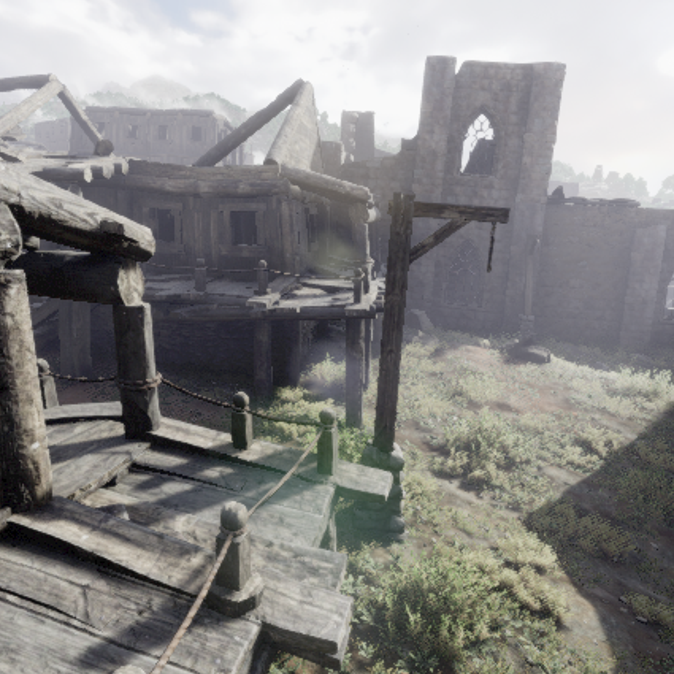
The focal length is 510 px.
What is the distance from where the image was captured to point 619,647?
5.83m

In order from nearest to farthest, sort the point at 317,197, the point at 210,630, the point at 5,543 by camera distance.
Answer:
the point at 210,630 < the point at 5,543 < the point at 317,197

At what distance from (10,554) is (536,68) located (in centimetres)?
2479

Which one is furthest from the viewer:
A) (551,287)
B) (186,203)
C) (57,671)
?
(551,287)

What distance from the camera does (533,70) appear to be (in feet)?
71.2

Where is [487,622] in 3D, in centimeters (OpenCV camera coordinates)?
(167, 316, 586)

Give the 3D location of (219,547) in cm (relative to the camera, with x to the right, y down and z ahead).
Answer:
(-88, 157, 389)

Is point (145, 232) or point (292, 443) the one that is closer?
point (145, 232)

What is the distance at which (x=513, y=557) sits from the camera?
286 inches

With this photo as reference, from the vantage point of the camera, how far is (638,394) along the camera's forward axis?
48.2ft

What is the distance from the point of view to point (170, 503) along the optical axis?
17.9 ft

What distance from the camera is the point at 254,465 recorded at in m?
6.19

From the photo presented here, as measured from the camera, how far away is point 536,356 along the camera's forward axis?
16958mm

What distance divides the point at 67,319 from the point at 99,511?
29.6 feet

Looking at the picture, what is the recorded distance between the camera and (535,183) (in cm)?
2253

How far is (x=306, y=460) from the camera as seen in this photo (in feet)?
20.8

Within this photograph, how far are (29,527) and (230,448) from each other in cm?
246

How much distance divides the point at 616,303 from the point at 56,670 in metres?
25.2

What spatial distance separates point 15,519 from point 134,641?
1.64 m

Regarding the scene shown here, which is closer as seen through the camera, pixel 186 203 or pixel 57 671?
pixel 57 671

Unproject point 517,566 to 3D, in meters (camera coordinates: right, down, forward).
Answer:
(2.35, 2.97, 6.81)

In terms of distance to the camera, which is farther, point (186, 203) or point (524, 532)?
point (186, 203)

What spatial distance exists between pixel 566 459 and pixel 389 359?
6.16 metres
